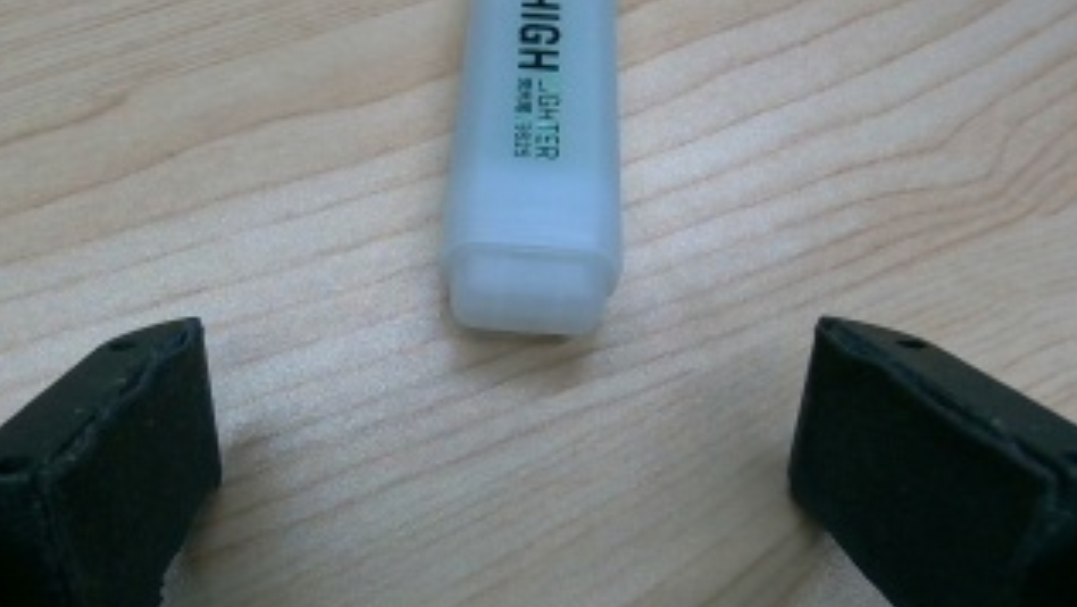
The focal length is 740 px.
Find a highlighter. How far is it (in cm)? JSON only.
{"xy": [533, 189], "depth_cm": 10.4}
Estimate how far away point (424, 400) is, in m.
0.107
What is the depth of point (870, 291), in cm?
11.6
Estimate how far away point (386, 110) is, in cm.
12.9
